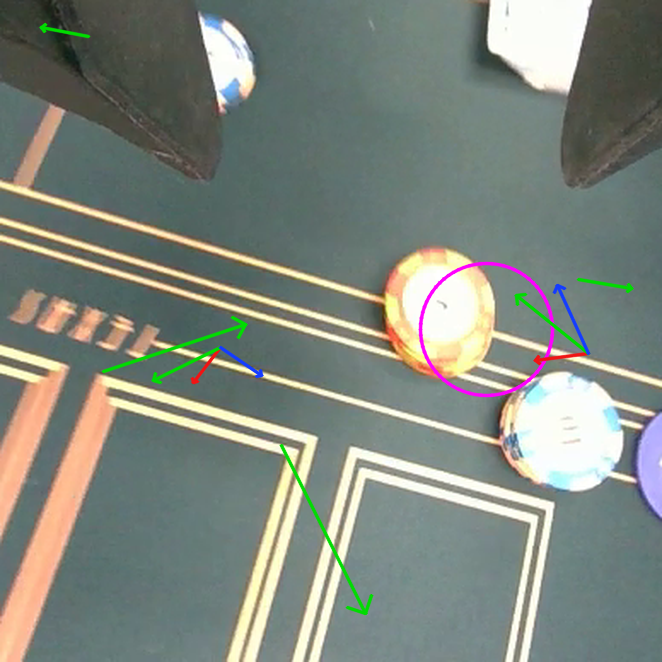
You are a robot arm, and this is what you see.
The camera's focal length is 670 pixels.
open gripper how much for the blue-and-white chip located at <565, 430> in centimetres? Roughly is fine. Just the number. 4
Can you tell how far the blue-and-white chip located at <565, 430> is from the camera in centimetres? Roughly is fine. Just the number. 24
